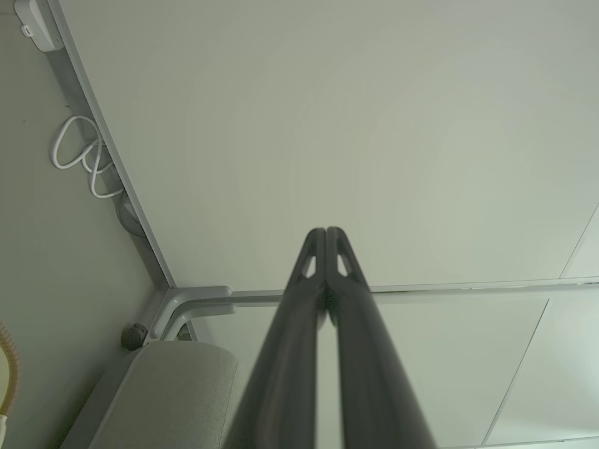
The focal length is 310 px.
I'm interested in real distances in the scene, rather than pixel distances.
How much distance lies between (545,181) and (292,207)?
24.52 inches

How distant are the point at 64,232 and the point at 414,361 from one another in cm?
109.4

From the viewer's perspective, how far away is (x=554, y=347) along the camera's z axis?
3.152 ft

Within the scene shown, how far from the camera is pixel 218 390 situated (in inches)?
25.15

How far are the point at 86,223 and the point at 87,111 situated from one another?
0.263m

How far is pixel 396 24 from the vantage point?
0.529 m

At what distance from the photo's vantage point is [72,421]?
26.51 inches

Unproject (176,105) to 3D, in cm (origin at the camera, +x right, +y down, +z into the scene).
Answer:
(-25.3, -24.8, 65.3)

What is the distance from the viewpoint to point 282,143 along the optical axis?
0.680 m

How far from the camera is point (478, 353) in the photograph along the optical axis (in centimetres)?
101.5

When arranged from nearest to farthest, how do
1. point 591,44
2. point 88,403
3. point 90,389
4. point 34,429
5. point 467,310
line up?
1. point 591,44
2. point 34,429
3. point 88,403
4. point 90,389
5. point 467,310

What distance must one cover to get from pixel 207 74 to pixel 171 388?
627 millimetres

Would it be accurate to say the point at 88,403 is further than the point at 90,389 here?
No

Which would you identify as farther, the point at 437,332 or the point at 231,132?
the point at 437,332

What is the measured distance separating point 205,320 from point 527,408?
54.58 inches

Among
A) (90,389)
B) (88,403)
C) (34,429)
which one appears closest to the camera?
(34,429)

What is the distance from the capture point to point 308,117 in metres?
0.643

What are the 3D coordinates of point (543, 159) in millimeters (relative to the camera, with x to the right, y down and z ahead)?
(566, -150, 635)

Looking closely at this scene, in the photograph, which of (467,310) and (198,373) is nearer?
(198,373)

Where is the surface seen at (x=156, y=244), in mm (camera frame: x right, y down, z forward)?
(-386, 55, 878)

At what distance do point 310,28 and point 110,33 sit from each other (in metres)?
0.376

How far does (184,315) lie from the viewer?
100.9 cm

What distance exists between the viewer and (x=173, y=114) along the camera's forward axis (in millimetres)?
665
